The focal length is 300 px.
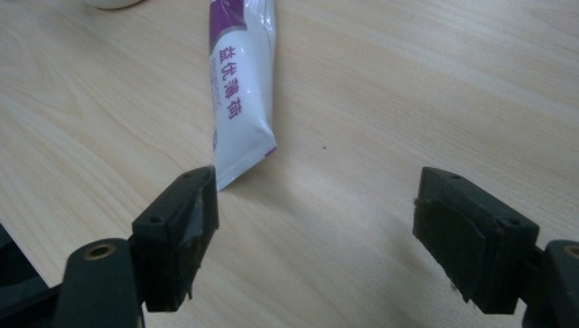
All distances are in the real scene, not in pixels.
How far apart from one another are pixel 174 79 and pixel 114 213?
8.3cm

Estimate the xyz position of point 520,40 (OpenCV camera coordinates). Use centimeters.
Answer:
(12.3, -6.6, 15.7)

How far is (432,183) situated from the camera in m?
0.09

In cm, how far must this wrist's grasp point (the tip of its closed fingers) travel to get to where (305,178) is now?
2.6

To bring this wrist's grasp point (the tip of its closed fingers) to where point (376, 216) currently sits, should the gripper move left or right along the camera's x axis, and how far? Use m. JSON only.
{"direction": "right", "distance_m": 0.028}

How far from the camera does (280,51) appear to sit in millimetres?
176

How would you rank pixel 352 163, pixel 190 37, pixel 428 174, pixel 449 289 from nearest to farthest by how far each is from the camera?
pixel 428 174, pixel 449 289, pixel 352 163, pixel 190 37

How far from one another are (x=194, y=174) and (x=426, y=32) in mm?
154

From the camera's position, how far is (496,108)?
0.14m

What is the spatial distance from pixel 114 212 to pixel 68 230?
23 mm

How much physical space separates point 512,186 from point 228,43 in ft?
0.46

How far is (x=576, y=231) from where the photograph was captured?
113 mm

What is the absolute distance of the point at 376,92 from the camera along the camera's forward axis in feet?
0.51

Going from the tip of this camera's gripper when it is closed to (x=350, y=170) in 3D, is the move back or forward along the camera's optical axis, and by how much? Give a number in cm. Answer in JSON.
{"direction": "forward", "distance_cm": 2.5}

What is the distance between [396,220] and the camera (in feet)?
0.41

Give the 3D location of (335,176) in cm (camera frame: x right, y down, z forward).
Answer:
(2.1, 0.6, 13.7)

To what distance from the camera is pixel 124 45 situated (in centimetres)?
19.8

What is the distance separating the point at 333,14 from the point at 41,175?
0.19 meters

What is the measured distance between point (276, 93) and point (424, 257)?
10.7cm

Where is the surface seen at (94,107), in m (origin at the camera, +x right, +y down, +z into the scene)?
(-0.116, -0.034, 0.176)

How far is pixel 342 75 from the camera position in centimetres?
16.2

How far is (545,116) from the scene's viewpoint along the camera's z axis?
13.6 cm

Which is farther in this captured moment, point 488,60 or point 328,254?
point 488,60

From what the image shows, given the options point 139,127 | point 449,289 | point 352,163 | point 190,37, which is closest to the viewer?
point 449,289

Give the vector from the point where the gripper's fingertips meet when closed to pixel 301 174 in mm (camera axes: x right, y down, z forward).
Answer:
(-3, -2, 27)

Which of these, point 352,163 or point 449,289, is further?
point 352,163
